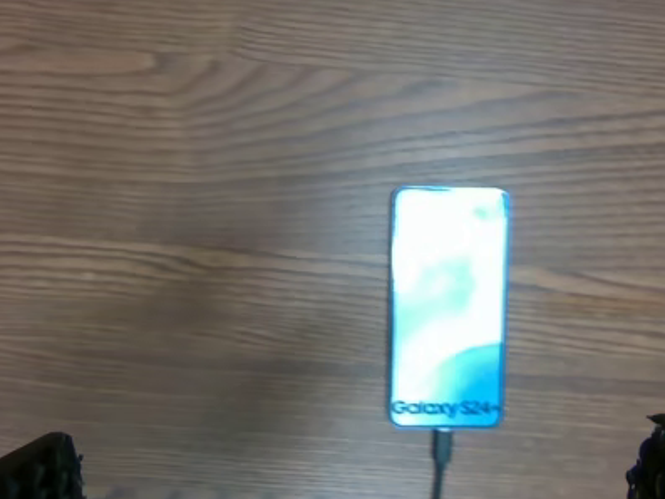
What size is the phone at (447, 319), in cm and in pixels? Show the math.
Physical size ~ 15.7 cm
Edges: (445, 428), (451, 188)
Size in pixels = sqrt((451 - 445)**2 + (428 - 188)**2) = 240 px
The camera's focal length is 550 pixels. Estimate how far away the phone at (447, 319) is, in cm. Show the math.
Distance from the camera = focal length * physical size / size in pixels = 550 * 15.7 / 240 = 36.0 cm
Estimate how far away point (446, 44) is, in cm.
35.8
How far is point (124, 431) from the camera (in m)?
0.357
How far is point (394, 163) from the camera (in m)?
0.359
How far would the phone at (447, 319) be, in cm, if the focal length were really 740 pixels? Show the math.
Distance from the camera = focal length * physical size / size in pixels = 740 * 15.7 / 240 = 48.4 cm
